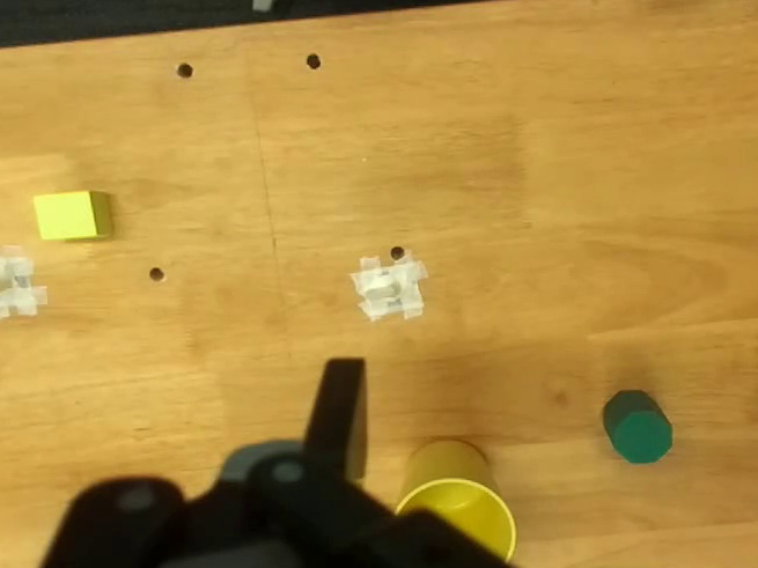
<question>If a tool sweeps the small yellow block seen at (72, 215) leftward in the camera image, does the small yellow block seen at (72, 215) get closer to the short green block seen at (638, 434)? Return JSON.</question>
<answer>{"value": "no"}</answer>
<question>To push the small yellow block seen at (72, 215) away from the short green block seen at (638, 434), should I put my hand on the right or left side of the small yellow block seen at (72, 215), as seen from the camera? Return JSON.</question>
<answer>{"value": "right"}</answer>
